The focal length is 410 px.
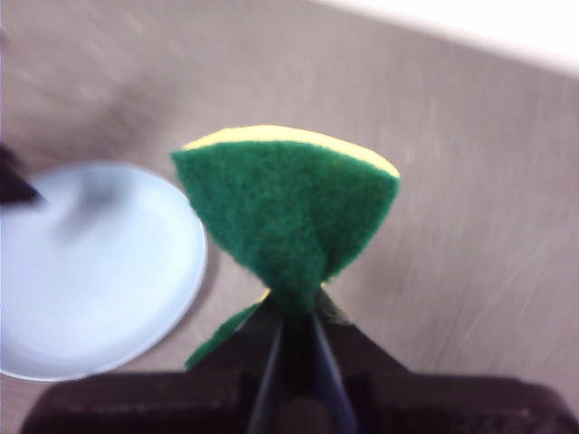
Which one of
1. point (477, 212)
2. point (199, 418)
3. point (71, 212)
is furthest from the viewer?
point (477, 212)

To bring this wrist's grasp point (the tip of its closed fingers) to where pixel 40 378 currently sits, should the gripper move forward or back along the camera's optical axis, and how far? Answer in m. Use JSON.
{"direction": "forward", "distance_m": 0.174}

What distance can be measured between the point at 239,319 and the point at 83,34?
560mm

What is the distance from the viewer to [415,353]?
362 millimetres

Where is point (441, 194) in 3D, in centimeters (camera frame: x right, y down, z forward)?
(16.3, -2.4, 46.0)

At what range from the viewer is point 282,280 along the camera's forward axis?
0.11m

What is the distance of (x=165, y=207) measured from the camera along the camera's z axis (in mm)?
398

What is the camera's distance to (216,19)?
23.26 inches

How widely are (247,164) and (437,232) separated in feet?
1.19

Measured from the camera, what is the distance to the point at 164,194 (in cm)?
40.0

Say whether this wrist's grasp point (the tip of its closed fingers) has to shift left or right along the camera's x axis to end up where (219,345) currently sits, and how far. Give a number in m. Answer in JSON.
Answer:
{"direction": "left", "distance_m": 0.017}

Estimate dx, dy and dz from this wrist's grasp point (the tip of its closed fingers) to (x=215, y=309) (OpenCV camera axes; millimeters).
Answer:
(-72, 58, 230)

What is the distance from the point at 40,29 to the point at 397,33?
500 millimetres

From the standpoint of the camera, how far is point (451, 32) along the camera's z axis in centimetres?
63.2

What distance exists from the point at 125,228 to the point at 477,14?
0.57 metres

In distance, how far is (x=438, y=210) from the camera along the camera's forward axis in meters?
0.45

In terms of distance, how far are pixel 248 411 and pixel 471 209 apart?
1.438 ft

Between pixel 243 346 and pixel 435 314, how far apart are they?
333mm

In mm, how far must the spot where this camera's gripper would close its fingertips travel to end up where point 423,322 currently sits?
282

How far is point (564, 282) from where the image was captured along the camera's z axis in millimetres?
415

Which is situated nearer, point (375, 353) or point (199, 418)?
point (199, 418)

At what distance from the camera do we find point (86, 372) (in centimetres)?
31.5

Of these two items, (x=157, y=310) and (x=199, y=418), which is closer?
(x=199, y=418)

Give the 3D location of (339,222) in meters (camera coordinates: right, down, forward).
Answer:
(0.012, 0.002, 0.111)

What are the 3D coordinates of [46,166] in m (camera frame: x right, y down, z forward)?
(-0.260, -0.051, 0.426)

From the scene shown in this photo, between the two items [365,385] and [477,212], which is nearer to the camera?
[365,385]

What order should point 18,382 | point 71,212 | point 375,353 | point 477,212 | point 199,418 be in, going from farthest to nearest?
point 477,212, point 71,212, point 18,382, point 375,353, point 199,418
